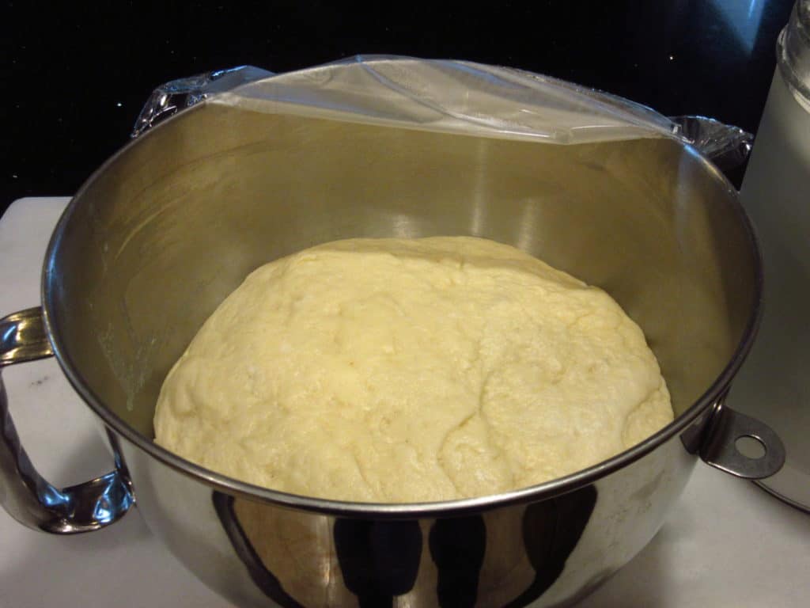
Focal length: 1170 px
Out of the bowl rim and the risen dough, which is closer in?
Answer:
the bowl rim
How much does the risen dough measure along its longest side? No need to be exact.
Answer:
approximately 18cm
